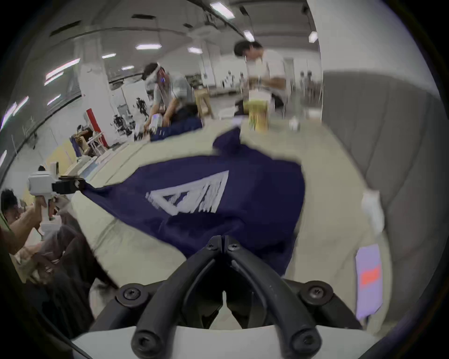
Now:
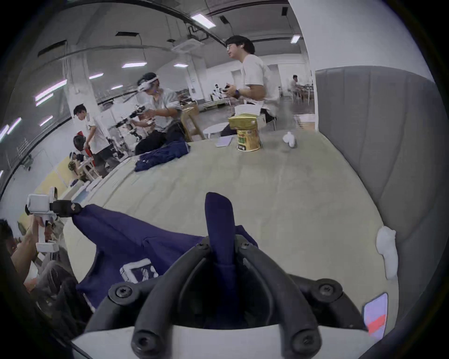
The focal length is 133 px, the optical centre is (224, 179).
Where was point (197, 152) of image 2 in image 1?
[211, 128]
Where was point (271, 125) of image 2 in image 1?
[280, 113]
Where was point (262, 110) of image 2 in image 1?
[273, 96]
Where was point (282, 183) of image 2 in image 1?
[284, 155]
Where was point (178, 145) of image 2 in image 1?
[193, 120]
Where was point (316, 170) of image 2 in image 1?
[313, 150]
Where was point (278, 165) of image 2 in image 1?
[282, 142]
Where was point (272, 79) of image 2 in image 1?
[286, 72]
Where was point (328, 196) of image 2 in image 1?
[322, 168]
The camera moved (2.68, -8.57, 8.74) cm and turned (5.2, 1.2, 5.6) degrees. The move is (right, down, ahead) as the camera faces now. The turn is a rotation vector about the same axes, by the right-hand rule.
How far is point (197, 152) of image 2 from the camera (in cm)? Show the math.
Match in image 1: (211, 128)
Lens distortion: small
With the camera's turn undone = (211, 128) rotated by (-5.2, -1.2, -5.6) degrees = (204, 143)
Parallax in y = 143 - 152 = -9 px, too small to triangulate
Depth by eye ≈ 78.5 cm
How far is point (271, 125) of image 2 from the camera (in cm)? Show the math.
Match in image 1: (280, 113)
Lens distortion: too large to triangulate
Depth by eye ≈ 111.3 cm
